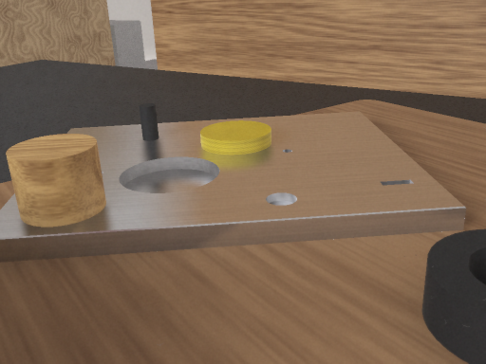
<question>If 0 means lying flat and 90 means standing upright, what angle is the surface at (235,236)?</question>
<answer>90°</answer>
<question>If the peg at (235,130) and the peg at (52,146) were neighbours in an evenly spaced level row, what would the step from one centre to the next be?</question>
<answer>116 mm</answer>
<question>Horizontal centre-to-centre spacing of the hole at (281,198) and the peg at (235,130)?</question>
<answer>88 mm</answer>
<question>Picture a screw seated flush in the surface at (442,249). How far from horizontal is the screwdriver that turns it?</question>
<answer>90°</answer>
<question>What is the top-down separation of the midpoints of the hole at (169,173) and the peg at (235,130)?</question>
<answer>58 mm</answer>
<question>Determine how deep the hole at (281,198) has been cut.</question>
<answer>4 mm</answer>
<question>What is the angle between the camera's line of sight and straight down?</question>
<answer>68°</answer>
